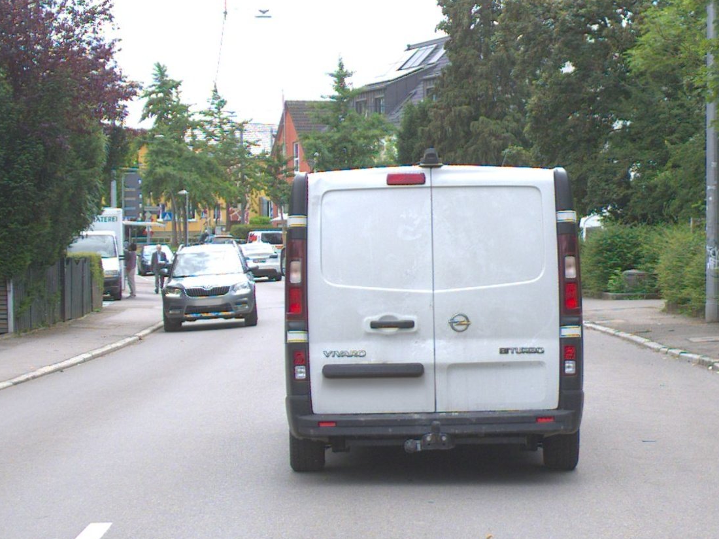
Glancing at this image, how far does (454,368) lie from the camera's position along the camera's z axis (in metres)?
13.2

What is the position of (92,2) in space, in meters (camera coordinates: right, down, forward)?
(-4.61, -4.59, 38.89)

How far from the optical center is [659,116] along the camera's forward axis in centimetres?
5541

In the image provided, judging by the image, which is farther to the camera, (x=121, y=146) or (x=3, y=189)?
(x=121, y=146)

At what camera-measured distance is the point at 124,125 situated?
134 ft

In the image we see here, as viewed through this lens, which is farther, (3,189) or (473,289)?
(3,189)

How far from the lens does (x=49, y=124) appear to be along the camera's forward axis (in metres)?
38.6

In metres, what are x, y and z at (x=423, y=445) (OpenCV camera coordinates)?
(0.38, 1.03, 13.12)

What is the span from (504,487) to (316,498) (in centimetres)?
121

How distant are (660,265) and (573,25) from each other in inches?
279

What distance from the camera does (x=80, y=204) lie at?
1605 inches

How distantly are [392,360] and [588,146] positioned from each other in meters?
45.4

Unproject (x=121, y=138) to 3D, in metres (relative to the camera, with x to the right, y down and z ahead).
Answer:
(-4.47, -2.43, 42.16)

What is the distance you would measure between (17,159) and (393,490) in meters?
25.3

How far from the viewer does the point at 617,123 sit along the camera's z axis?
6016 centimetres

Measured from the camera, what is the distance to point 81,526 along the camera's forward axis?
40.5 ft

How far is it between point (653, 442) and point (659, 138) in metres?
39.3

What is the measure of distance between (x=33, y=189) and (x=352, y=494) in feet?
84.3

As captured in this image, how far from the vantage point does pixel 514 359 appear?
43.3 feet

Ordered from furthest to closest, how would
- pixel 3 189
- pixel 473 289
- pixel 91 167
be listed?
pixel 91 167, pixel 3 189, pixel 473 289

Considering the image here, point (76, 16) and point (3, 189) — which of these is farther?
point (76, 16)

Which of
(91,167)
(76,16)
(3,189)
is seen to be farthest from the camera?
(91,167)

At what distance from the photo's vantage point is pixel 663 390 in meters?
21.8
